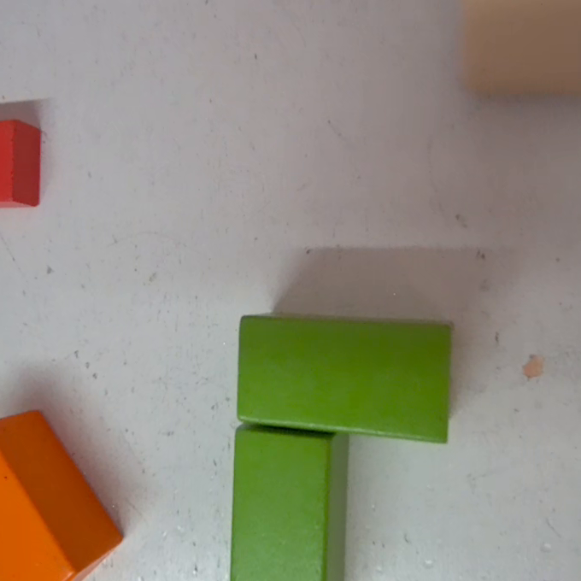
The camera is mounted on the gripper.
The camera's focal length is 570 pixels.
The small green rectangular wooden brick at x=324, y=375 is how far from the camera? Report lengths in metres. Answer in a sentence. Seen from the camera, the small green rectangular wooden brick at x=324, y=375 lies at a depth of 0.163 metres.
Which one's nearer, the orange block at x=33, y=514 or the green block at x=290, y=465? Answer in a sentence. In this photo, of the orange block at x=33, y=514 and the green block at x=290, y=465, the one closer to the camera is the green block.
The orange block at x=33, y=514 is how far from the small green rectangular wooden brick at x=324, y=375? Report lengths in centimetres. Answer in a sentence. distance from the small green rectangular wooden brick at x=324, y=375 to the orange block at x=33, y=514 is roughly 11.2 centimetres
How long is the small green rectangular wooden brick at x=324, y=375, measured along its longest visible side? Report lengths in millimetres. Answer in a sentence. In the real world, the longest dimension of the small green rectangular wooden brick at x=324, y=375 is about 60 millimetres.
